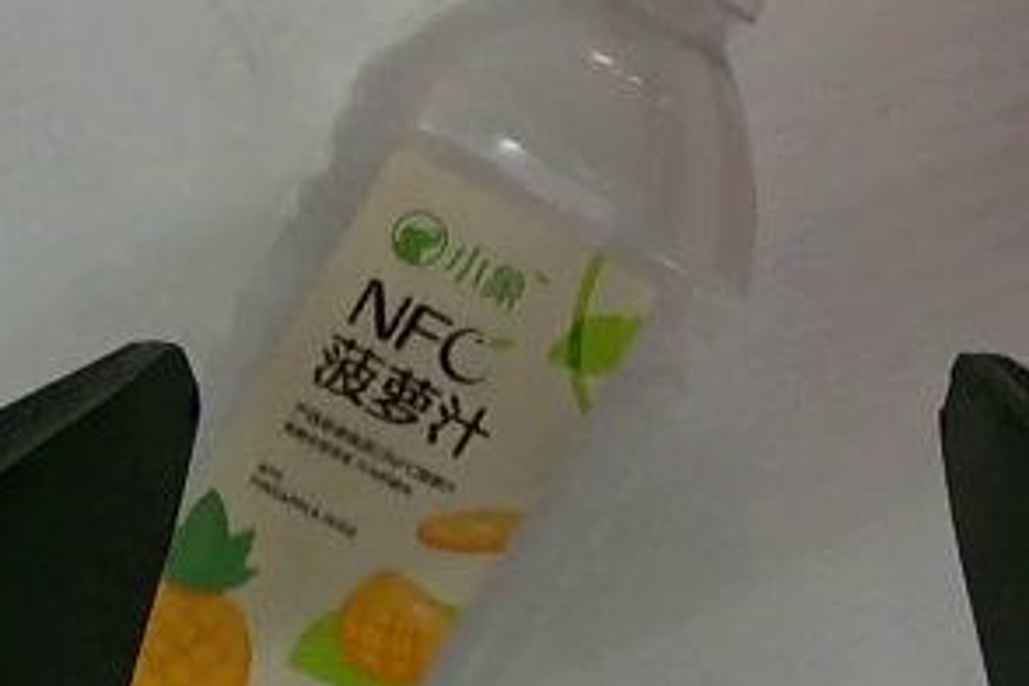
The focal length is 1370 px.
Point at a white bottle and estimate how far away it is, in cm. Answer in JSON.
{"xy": [516, 232], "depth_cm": 22.3}
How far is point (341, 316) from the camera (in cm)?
22.3
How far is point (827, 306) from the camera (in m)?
0.320
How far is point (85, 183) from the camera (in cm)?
28.9
